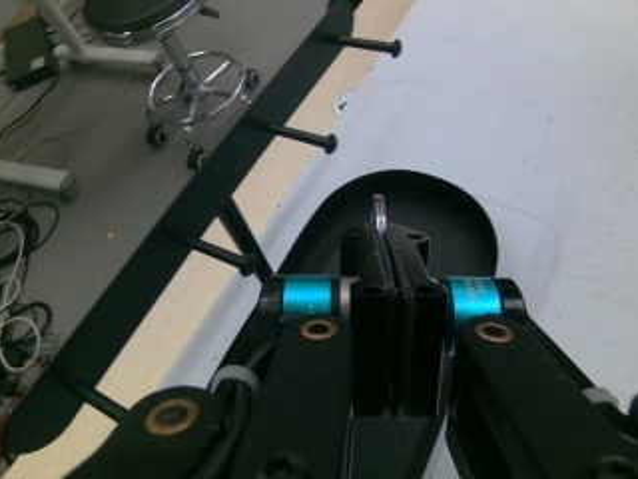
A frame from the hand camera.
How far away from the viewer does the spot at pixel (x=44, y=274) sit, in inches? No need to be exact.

53 inches.

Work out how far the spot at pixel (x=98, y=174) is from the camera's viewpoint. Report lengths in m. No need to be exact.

1.52 meters.

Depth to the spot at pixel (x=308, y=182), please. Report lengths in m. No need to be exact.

0.42 meters.

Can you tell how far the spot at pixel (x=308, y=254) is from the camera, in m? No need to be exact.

0.37 meters.

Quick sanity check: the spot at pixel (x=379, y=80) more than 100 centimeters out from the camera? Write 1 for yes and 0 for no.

0

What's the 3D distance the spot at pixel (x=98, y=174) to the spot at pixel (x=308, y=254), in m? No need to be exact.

1.39 meters.

